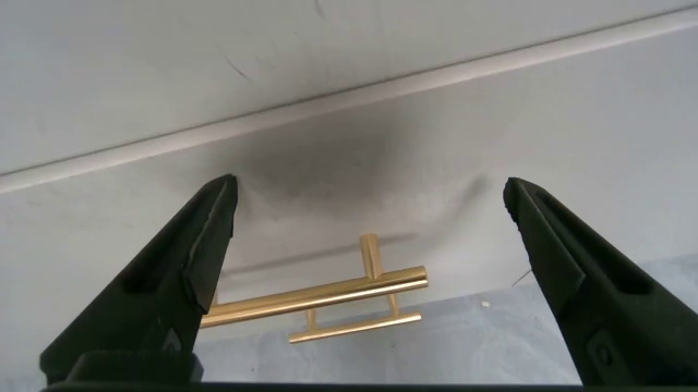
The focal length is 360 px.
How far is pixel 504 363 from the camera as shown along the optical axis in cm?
54.3

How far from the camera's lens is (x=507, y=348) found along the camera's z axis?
0.550m

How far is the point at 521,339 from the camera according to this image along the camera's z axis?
55.2 cm

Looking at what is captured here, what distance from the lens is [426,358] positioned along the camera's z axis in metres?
0.566

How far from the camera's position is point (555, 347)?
21.22 inches

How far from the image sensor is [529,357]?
0.540 metres
